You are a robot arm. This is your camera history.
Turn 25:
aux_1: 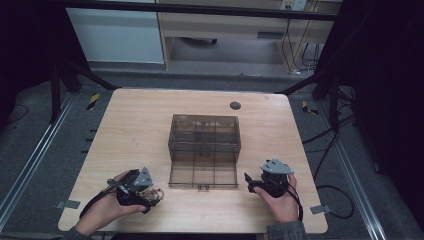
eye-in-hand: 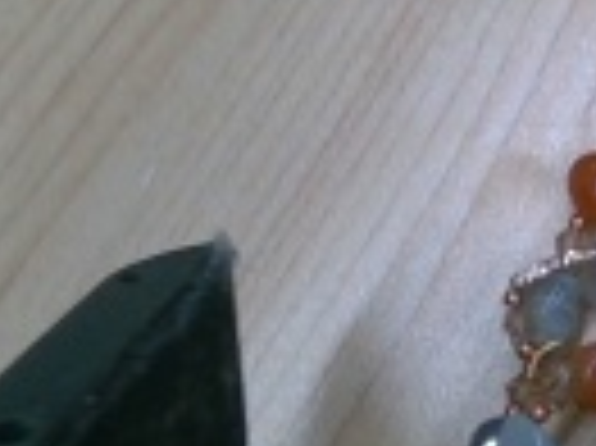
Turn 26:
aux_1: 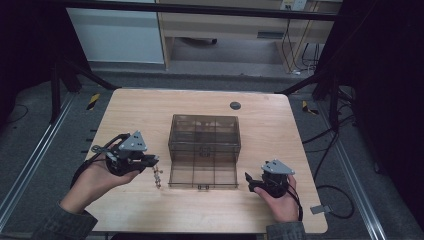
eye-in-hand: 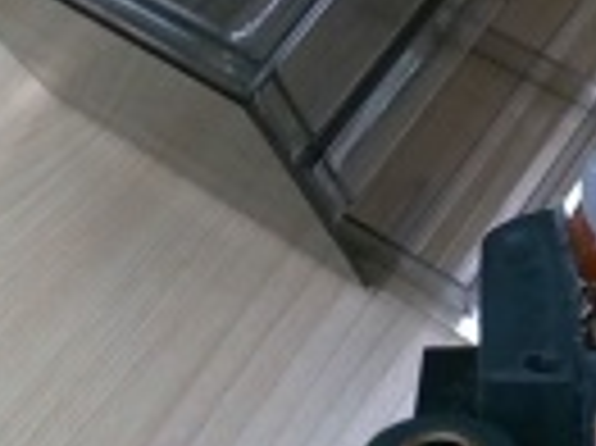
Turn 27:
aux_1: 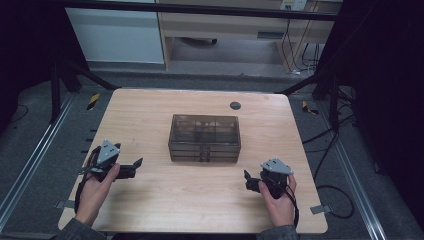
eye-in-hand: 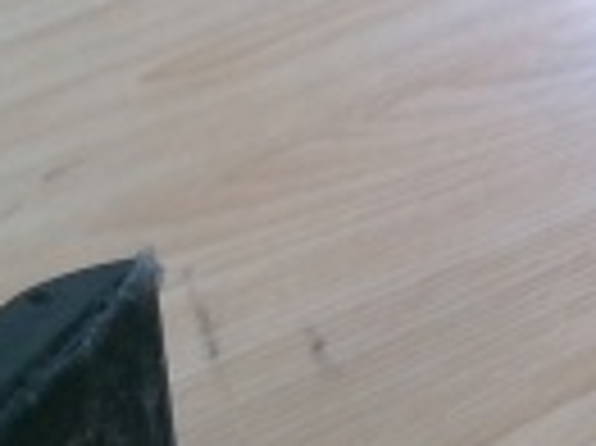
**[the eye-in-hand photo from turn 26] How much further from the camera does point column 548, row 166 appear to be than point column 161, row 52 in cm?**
7.7 centimeters

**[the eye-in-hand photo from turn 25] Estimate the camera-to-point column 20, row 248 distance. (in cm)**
14.3 centimeters

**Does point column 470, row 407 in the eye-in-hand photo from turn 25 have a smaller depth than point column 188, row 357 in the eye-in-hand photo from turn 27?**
yes

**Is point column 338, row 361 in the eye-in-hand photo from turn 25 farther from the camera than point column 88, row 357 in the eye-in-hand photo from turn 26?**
no

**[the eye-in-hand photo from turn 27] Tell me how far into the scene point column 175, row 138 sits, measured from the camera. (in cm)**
27.9 centimeters

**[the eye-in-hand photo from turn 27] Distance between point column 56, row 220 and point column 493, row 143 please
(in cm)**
11.2 centimeters

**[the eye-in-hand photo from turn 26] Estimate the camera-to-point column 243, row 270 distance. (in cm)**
29.8 centimeters

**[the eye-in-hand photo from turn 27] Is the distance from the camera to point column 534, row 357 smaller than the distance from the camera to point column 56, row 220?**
yes

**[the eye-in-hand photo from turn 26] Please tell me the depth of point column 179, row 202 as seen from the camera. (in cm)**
31.4 centimeters

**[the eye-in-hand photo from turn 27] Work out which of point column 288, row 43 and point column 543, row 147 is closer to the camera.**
point column 543, row 147

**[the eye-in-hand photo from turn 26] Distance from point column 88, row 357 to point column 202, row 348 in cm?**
3.3 centimeters

